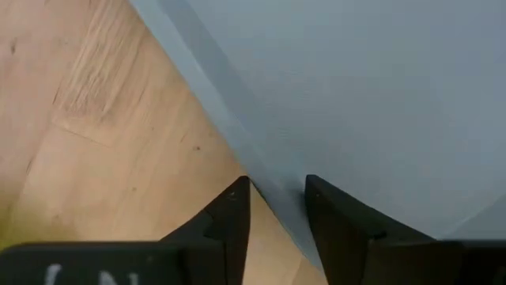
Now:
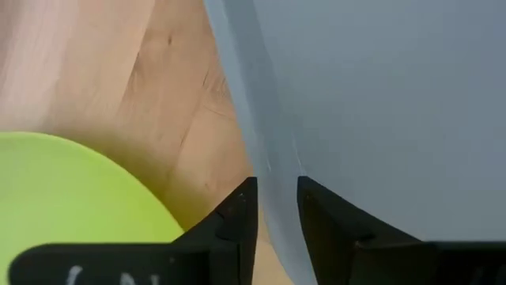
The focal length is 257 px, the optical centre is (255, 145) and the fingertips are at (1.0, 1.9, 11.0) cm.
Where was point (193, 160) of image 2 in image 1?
[42, 187]
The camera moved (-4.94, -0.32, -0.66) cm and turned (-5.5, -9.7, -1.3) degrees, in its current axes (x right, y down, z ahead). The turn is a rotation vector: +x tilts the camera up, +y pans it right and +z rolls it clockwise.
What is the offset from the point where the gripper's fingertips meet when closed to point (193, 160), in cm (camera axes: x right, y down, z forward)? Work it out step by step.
In image 1: (42, 187)
Lens distortion: small
Without the rotation = (42, 187) rotated by (5.5, 9.7, 1.3) degrees = (108, 155)
Disparity in x = 108 - 193 = -85 px
Pixels from centre = 108 - 255 = -147 px
Depth = (focal length × move right - pixels from centre × move ahead) / disparity = (257 × (-4.94) - (-147) × (-0.66)) / (-85) = (-1269.58 - 97.02) / (-85) = -1366.6 / (-85) = 16.1 cm
Right of the camera = (x - centre x) × depth / focal length = (193 - 255) × 16.1 / 257 = -3.9 cm
Down from the camera = (y - centre y) × depth / focal length = (160 - 145) × 16.1 / 257 = 0.9 cm
Offset = (right, down, depth) - fingertips = (-3.9, 0.9, 16.1) - (1.0, 1.9, 11.0) = (-4.9, -1.0, 5.1) cm
Between the fingers? no
